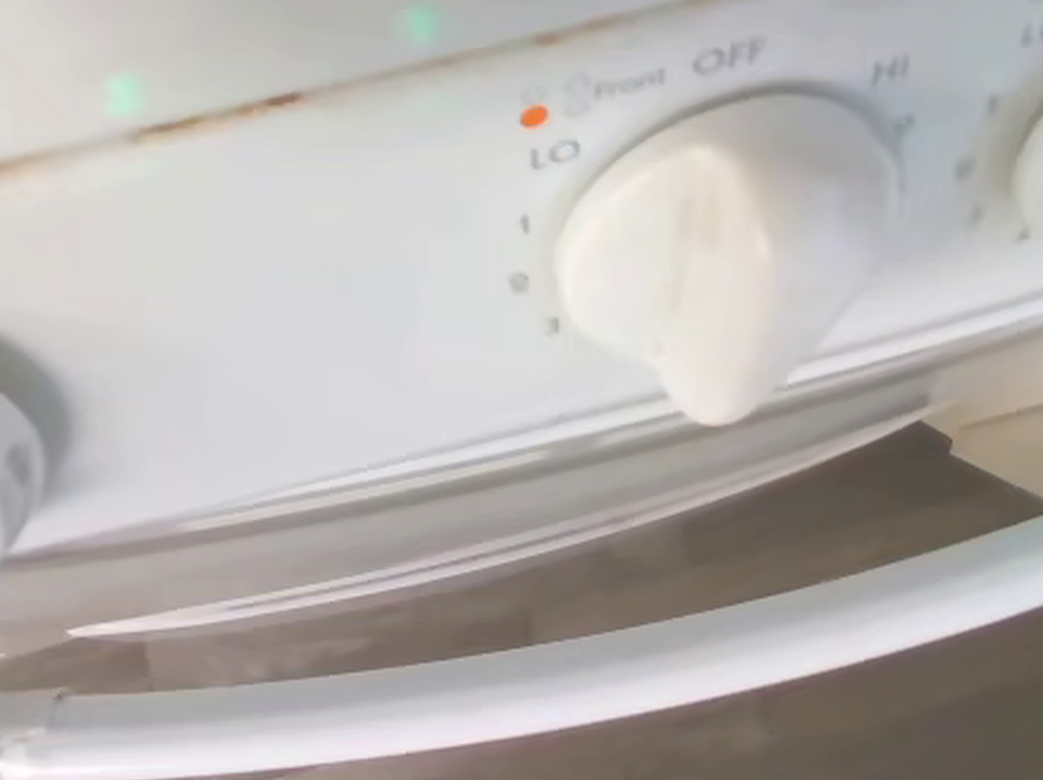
Quick one: is the knob seen at 717,251 under 18 millimetres wide? Reply YES or NO. NO.
How far is the knob seen at 717,251 from where the picture was taken, in millimeters? A rough figure will do. Say it as you would aloud. One hundred eighty-six millimetres.
